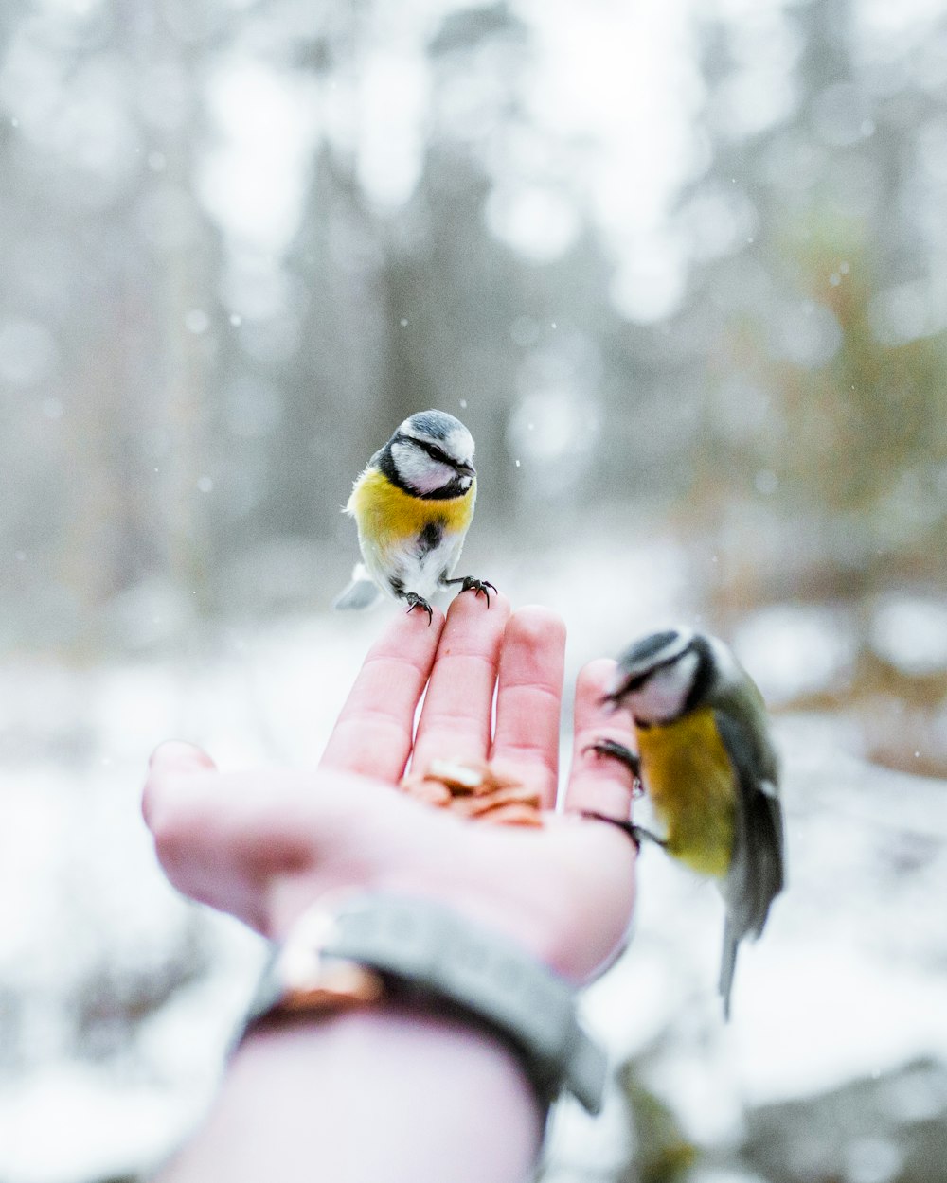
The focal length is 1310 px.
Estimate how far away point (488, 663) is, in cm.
39.7
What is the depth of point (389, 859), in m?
0.288
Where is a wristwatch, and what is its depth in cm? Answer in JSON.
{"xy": [436, 976], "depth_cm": 26.3}
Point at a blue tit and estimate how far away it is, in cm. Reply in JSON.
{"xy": [705, 774], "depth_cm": 34.8}
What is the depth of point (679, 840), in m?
0.355
